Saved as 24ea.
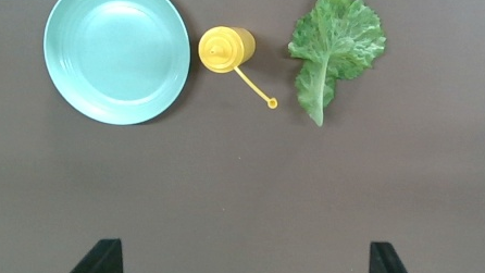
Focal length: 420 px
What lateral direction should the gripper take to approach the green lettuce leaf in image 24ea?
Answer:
right
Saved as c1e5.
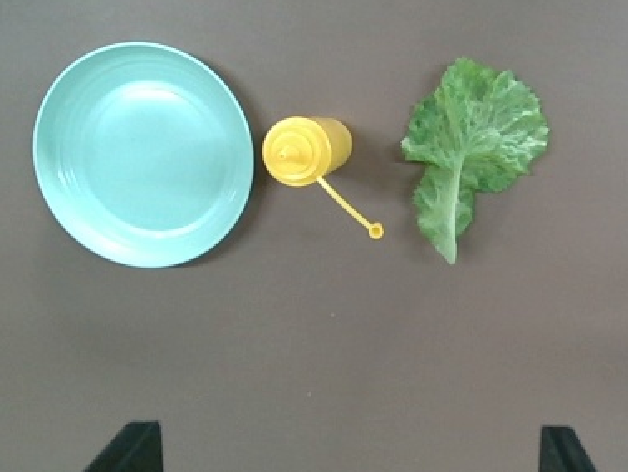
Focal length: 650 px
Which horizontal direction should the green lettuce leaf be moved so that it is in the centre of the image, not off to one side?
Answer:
left
